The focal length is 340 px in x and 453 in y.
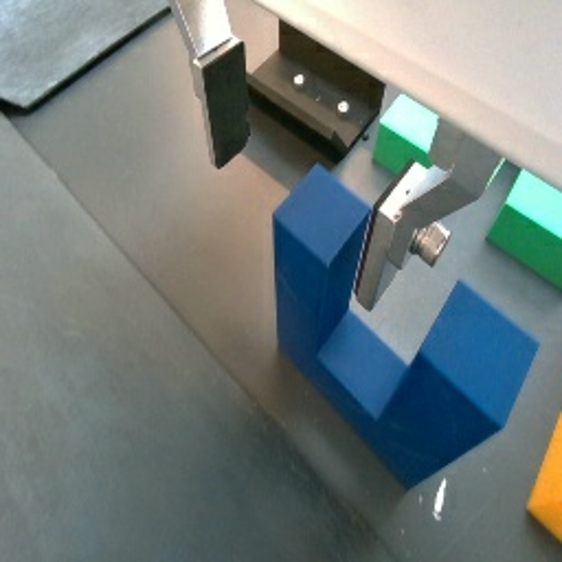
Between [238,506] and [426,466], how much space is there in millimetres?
87

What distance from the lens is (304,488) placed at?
0.567 ft

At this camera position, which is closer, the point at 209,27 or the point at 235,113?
the point at 209,27

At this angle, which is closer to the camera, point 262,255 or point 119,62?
point 262,255

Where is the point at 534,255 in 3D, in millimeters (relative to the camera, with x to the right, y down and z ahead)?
(182, -13, 237)

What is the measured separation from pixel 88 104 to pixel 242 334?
254 mm

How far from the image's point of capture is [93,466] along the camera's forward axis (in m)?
0.13

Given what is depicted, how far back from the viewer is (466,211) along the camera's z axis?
26.8 centimetres

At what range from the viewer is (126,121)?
32.7cm

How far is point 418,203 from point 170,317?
17.0 cm

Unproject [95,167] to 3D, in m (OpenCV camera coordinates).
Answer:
(-0.160, -0.075, 0.303)

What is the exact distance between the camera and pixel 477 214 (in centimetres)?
26.6

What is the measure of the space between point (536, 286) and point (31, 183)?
0.37 m

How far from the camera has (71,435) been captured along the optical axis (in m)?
0.14

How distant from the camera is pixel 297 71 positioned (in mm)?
336

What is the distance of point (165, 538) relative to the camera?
12.4 centimetres

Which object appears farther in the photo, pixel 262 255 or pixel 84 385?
pixel 262 255

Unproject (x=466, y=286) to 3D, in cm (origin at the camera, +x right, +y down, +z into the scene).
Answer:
(7.1, 0.2, 12.6)

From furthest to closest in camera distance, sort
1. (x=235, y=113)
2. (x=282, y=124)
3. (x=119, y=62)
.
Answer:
(x=119, y=62), (x=282, y=124), (x=235, y=113)

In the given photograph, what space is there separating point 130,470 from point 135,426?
18mm

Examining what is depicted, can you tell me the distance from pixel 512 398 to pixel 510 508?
111 millimetres

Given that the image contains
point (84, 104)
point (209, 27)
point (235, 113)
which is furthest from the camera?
point (84, 104)

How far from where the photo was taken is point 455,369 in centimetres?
11.4
